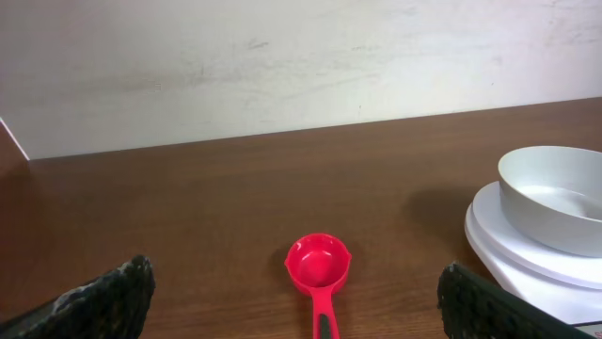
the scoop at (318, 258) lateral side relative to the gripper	right
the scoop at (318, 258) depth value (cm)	30.5
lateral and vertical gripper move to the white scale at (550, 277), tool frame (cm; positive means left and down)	(-20.2, 11.3)
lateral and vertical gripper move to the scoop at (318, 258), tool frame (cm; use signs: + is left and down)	(-1.7, 14.1)
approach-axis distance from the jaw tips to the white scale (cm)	11.1
